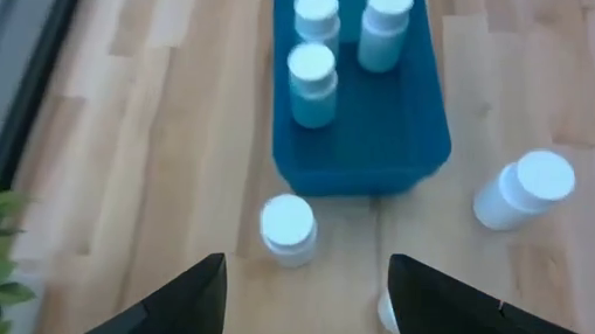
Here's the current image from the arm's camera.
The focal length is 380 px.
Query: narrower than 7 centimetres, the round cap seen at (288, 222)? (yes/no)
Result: yes
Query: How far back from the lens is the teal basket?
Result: approx. 33.9 centimetres
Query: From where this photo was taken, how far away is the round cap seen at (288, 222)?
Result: approx. 25.2 centimetres
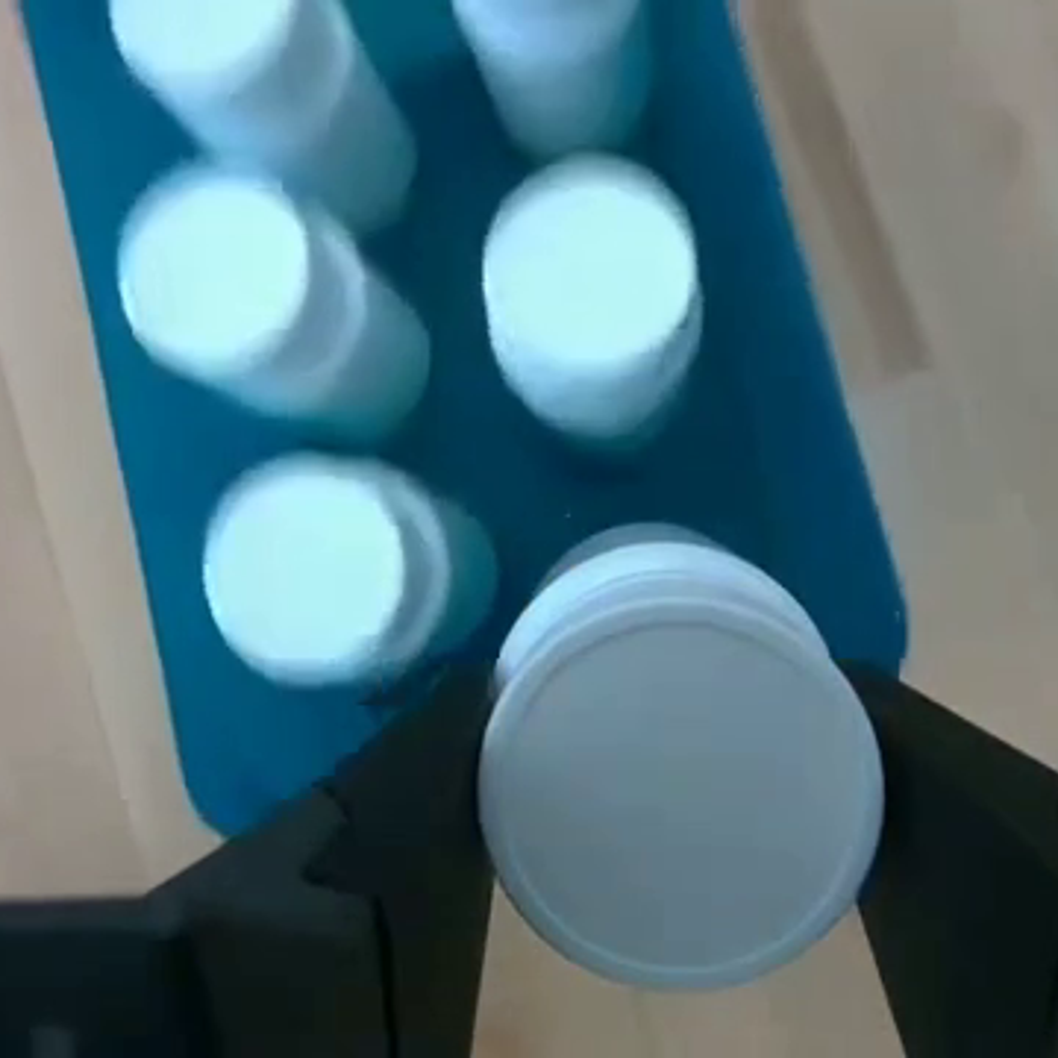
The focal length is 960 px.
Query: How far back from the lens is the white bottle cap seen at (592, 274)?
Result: approx. 15.6 centimetres
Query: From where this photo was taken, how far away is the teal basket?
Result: approx. 22.3 centimetres
